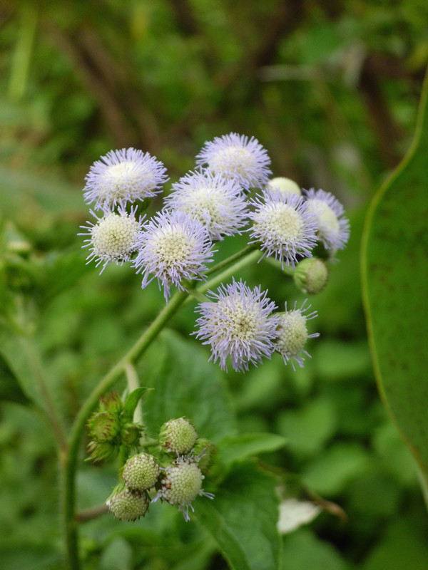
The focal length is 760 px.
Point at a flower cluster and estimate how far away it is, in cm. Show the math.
Location: (210, 221)
Endpoints: (90, 169), (316, 292)
Size in the image = sqrt((316 - 90)^2 + (292 - 169)^2) = 257 px
Actual size ≈ 2.6 cm
Distance from the camera = focal length * actual size / size in the image = 760 * 2.6 / 257 = 7.7 cm
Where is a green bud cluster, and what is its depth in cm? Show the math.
Location: (155, 467)
Endpoints: (90, 431), (212, 495)
Size in the image = sqrt((212 - 90)^2 + (495 - 431)^2) = 138 px
Actual size ≈ 1.3 cm
Distance from the camera = focal length * actual size / size in the image = 760 * 1.3 / 138 = 7.2 cm
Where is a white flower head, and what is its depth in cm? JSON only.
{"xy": [172, 250], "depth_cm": 7.3}
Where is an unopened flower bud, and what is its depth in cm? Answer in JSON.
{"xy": [294, 334], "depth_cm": 7.4}
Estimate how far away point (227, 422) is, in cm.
10.0
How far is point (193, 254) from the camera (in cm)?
7.4
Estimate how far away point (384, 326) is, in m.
0.088
